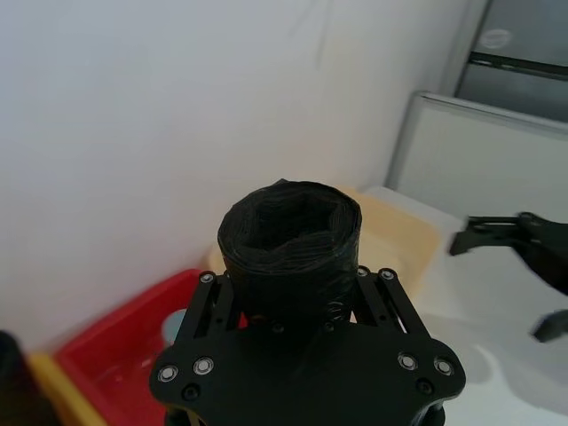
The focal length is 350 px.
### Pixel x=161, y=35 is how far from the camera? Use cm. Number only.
31.8

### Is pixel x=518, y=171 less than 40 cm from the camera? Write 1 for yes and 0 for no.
0

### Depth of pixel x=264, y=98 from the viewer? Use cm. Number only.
47.3

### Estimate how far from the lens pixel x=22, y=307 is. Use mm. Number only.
318

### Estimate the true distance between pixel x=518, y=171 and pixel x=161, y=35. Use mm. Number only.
867

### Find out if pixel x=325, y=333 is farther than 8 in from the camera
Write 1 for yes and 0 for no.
0

